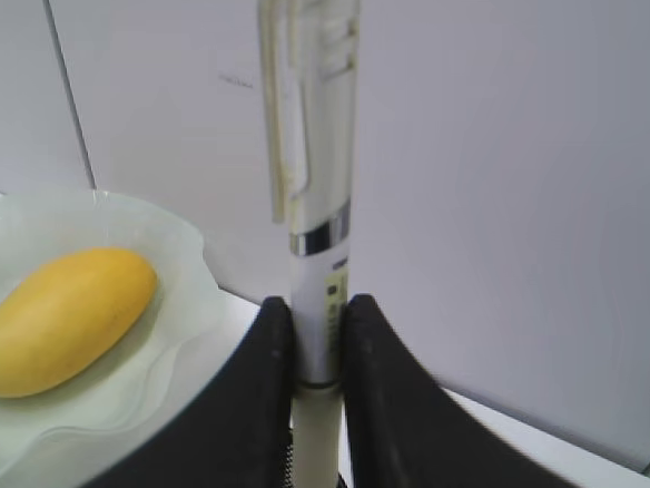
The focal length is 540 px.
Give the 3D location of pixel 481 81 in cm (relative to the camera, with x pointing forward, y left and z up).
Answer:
(21.9, -6.3, 6.5)

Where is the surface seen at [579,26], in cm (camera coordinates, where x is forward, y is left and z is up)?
(19.2, -9.0, 7.7)

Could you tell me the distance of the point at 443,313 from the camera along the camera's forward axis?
0.30 metres

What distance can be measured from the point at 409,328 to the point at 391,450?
0.854 feet

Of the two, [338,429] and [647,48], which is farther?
[647,48]

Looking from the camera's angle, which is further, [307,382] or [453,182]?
[453,182]

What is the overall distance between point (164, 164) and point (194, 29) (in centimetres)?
9.8

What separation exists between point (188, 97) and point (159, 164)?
62 millimetres

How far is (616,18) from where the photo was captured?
0.19 m

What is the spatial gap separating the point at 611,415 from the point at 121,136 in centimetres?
32.3

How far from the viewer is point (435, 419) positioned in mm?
75

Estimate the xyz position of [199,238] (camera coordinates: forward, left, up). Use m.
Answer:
(0.351, 0.080, 0.003)

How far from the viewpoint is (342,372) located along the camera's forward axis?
12.0 cm

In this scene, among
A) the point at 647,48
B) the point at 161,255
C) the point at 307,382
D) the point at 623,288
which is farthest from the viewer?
the point at 161,255

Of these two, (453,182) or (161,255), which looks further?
(161,255)

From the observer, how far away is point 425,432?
0.236ft

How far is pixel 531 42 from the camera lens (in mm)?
202

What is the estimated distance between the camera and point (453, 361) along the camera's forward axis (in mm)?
322

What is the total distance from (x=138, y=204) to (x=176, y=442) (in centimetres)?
32.4

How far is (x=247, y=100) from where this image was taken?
0.916ft

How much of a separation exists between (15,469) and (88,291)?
0.307 ft

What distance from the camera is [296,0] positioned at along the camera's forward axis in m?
0.08

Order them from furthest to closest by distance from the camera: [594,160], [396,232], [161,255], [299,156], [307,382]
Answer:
[161,255] → [396,232] → [594,160] → [307,382] → [299,156]
